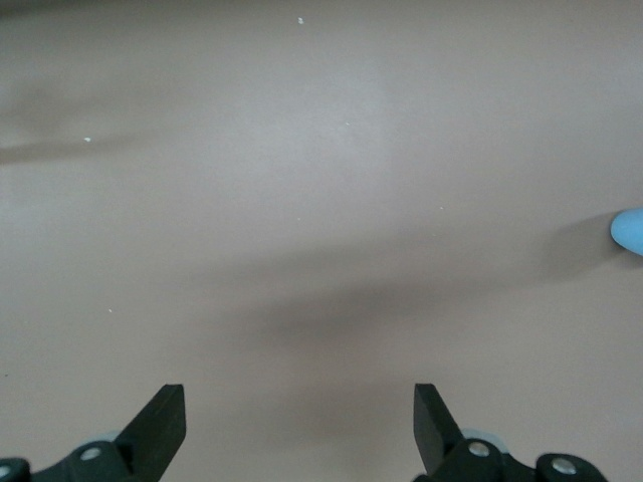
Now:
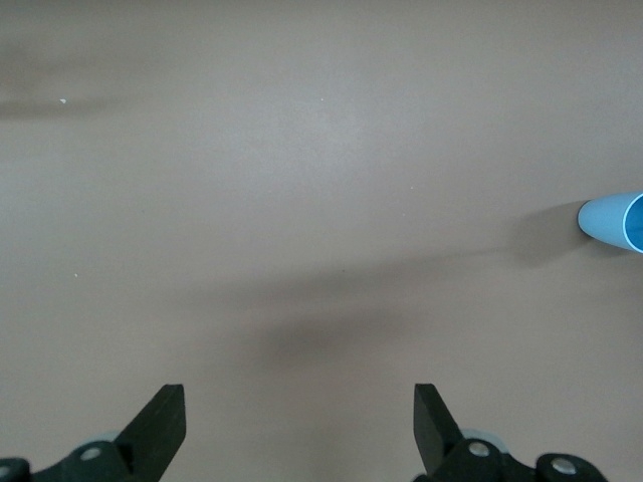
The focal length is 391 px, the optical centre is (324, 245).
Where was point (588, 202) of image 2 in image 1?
[621, 213]
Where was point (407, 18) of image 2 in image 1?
[431, 36]
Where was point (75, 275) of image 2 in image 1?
[109, 310]
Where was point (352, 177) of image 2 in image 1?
[380, 200]
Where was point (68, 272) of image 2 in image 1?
[102, 307]
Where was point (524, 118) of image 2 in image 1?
[553, 132]
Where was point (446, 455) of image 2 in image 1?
on the gripper
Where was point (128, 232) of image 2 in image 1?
[158, 265]
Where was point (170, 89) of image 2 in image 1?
[193, 122]
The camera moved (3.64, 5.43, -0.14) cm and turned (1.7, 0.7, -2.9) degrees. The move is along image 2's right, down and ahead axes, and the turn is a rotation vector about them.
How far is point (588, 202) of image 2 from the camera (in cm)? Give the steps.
Same point in image 1: (621, 213)
Lens distortion: small
With the camera's turn undone = (621, 213) rotated by (-1.7, -0.7, 2.9) degrees = (614, 240)
Shift in y = 240 - 202 = 38 px
Pixels from centre = 240 - 245 = -5 px
Depth = (focal length × move down - pixels from centre × move ahead) / shift = (391 × 5.43 - (-5) × (-0.14)) / 38 = (2123.13 - 0.7) / 38 = 2122.43 / 38 = 55.9 cm
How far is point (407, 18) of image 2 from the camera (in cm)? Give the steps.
Same point in image 1: (431, 36)
Lens distortion: small
With the camera's turn undone = (431, 36) rotated by (-1.7, -0.7, 2.9) degrees = (434, 57)
Shift in y = 57 - 18 = 39 px
Pixels from centre = 57 - 245 = -188 px
Depth = (focal length × move down - pixels from centre × move ahead) / shift = (391 × 5.43 - (-188) × (-0.14)) / 39 = (2123.13 - 26.32) / 39 = 2096.81 / 39 = 53.8 cm
